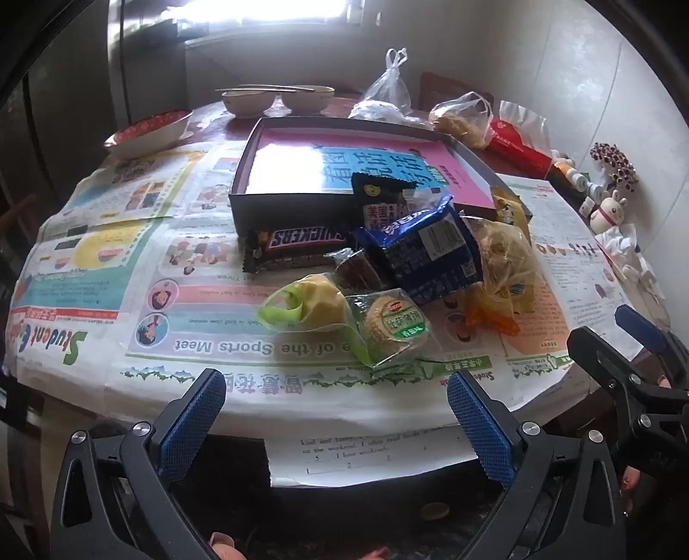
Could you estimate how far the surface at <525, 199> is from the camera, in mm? Maybe 346 millimetres.
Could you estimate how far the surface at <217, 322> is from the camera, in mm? Maybe 156 millimetres.
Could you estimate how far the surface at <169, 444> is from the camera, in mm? Maybe 57 millimetres.
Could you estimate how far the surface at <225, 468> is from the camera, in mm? Maybe 114 millimetres.
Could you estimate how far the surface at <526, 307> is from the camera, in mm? Maybe 197 millimetres.
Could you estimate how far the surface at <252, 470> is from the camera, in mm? Maybe 117 millimetres.
